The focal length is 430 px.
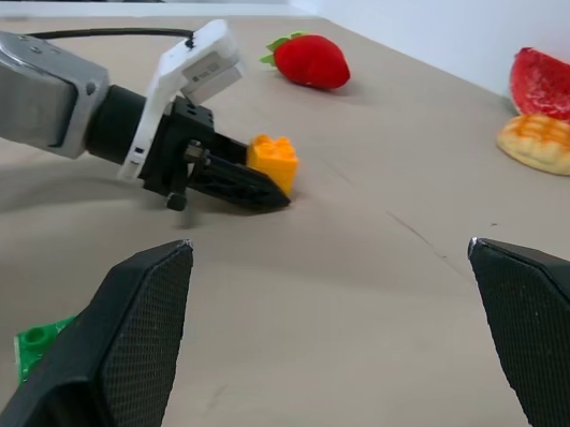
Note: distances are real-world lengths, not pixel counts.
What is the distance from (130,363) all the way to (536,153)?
48.1 centimetres

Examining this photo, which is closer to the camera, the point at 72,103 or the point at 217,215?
the point at 72,103

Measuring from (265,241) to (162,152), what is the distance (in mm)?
86

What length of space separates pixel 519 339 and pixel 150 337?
6.8cm

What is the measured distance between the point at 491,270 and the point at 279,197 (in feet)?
0.731

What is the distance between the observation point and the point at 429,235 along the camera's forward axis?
0.309m

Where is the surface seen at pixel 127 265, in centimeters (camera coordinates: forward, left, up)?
(7.8, 2.9, -0.9)

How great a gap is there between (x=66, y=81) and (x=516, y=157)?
429mm

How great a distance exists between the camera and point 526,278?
3.01 inches

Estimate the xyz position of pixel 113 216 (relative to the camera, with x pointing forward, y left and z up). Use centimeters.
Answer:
(28.3, 11.3, -0.2)

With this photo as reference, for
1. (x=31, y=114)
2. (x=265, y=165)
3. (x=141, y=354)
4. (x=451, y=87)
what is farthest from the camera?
(x=451, y=87)

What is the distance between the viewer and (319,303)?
9.51 inches

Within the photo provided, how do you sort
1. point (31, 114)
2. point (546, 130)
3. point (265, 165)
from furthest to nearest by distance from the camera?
point (546, 130) → point (265, 165) → point (31, 114)

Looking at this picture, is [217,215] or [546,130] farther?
[546,130]

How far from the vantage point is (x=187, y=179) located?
0.271m

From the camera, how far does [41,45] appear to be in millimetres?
241

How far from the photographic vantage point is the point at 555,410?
6.9cm

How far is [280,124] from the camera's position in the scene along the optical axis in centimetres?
43.1

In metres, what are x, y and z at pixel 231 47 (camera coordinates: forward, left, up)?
(0.239, 0.030, 0.094)

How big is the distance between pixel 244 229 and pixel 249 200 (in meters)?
0.022

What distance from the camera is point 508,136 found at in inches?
18.12

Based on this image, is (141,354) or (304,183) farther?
(304,183)

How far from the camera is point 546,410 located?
72 millimetres
